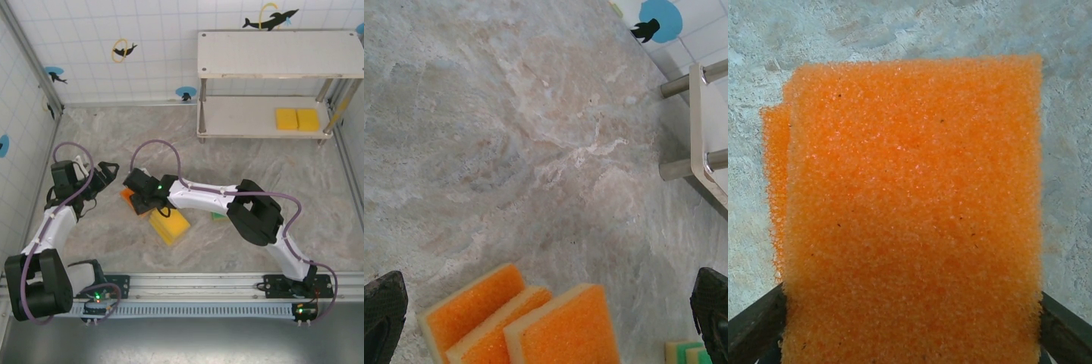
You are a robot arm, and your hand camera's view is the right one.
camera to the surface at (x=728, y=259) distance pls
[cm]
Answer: 14.6 cm
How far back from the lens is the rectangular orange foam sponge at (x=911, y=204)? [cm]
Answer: 7.5 cm
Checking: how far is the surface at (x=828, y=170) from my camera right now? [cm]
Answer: 7.9 cm
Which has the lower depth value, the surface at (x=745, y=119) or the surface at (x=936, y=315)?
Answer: The surface at (x=936, y=315)
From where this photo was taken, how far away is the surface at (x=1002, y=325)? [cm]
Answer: 7.0 cm
